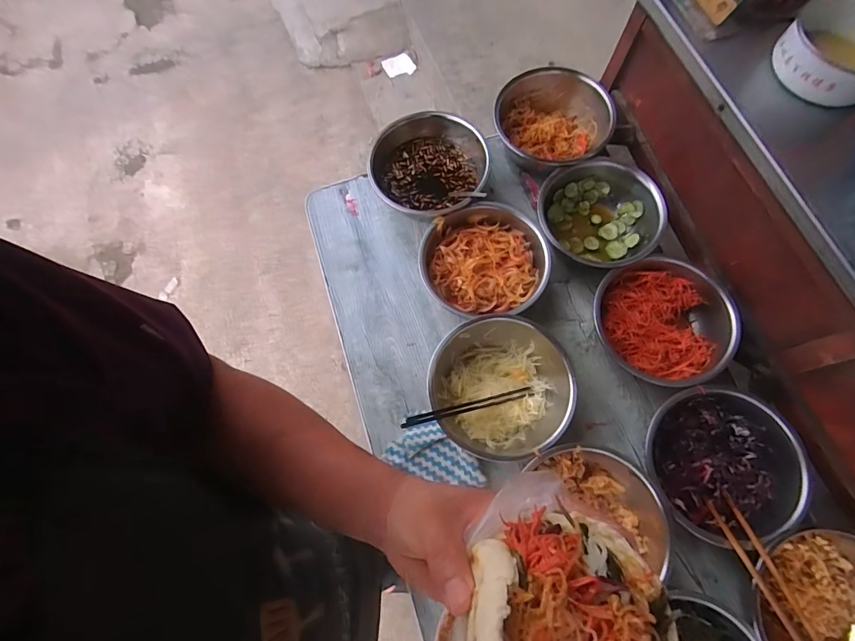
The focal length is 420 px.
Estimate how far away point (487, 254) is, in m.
0.68
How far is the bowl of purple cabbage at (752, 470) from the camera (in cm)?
60.3
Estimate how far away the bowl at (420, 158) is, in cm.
76.7
